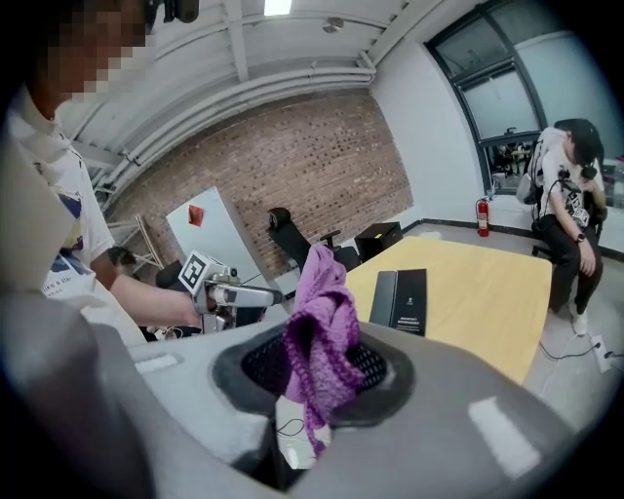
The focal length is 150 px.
Q1. For this image, determine the depth of pixel (290, 163). Answer in meters. Just the number.
A1. 1.66

Q2. Range to pixel (351, 126)? Answer in meters. Just the number.
A2. 1.74

Q3. What's the depth of pixel (384, 192) in this frame? Answer in meters. Just the number.
A3. 2.07

Q4. Estimate the distance from the camera to pixel (268, 114). Answer in meters. Just the number.
A4. 1.45

